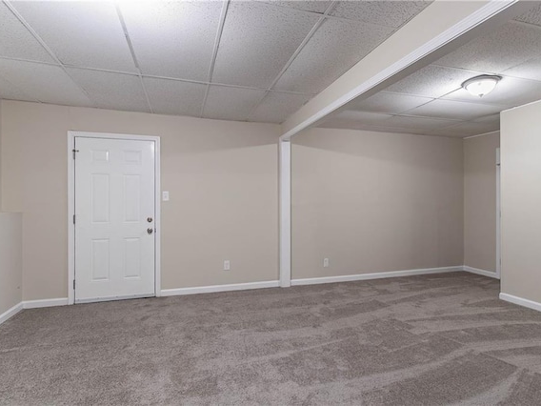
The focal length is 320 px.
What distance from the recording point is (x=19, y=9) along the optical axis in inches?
79.2

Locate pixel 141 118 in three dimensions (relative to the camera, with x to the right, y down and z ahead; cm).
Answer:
(-169, -110, 425)

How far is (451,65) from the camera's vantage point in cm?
271

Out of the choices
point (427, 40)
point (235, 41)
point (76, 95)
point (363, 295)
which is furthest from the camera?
point (363, 295)

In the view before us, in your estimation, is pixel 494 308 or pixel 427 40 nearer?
pixel 427 40

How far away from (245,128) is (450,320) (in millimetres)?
3492

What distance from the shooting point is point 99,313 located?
368 centimetres

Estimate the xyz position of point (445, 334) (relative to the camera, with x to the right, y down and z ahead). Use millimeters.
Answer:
(1642, 1239, 2970)

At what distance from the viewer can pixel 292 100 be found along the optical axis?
3.68 metres

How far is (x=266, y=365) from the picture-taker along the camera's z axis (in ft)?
8.11

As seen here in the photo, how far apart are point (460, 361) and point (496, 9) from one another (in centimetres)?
241

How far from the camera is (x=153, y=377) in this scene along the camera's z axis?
7.64ft

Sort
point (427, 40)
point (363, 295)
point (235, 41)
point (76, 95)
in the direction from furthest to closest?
point (363, 295), point (76, 95), point (235, 41), point (427, 40)

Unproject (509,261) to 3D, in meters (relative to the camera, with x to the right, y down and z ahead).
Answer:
(3.00, 0.74, 3.95)

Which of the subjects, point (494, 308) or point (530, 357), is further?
point (494, 308)

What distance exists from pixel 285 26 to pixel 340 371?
8.15 ft

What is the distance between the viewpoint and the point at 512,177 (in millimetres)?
3885

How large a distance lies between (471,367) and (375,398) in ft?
3.04

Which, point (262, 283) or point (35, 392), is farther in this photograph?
point (262, 283)

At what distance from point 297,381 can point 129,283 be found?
2.83 m

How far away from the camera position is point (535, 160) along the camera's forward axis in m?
3.66

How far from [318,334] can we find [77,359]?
203cm

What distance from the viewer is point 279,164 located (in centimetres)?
478
